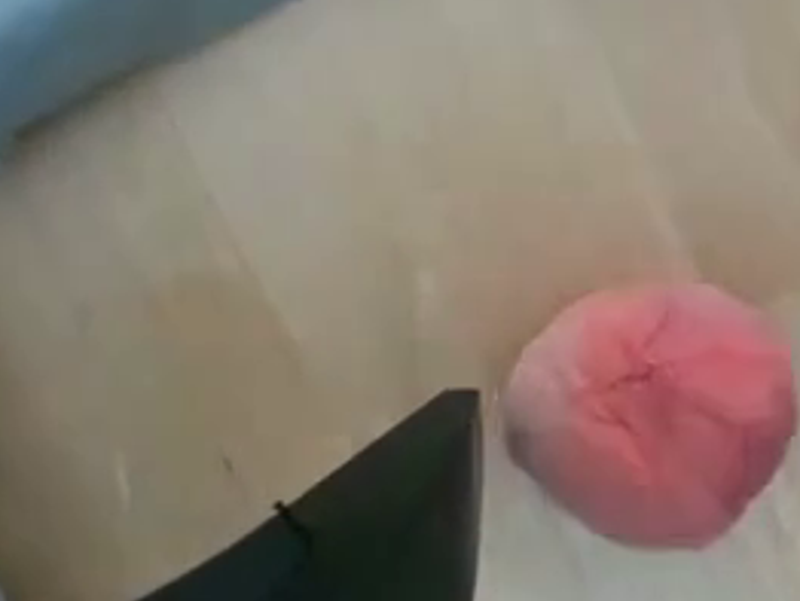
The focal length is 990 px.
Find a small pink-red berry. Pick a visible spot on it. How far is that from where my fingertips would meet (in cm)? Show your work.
Where the fingertips would meet: pixel (642, 428), depth: about 10.9 cm
Small pink-red berry: pixel (651, 413), depth: about 9.6 cm
Forward = object depth - fingertip depth = 9.6 - 10.9 = -1.3 cm
Right of the fingertips: about 0.0 cm
Down from the fingertips: about -0.4 cm
Straight-line distance = sqrt(forward^2 + right^2 + down^2) = sqrt((-1.3)^2 + 0.0^2 + (-0.4)^2) = 1.4 cm
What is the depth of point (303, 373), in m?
0.11
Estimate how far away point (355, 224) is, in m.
0.11
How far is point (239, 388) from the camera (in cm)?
11.3
